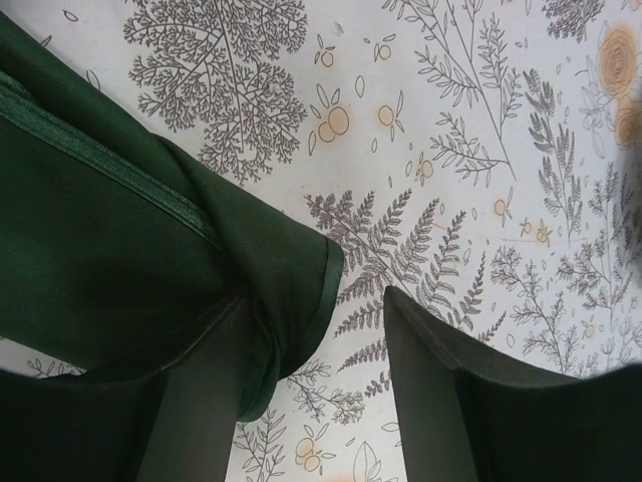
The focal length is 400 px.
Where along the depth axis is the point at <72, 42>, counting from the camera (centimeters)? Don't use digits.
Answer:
twelve centimetres
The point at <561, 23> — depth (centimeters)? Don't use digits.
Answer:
twenty-one centimetres
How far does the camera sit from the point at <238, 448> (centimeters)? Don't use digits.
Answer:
seventeen centimetres
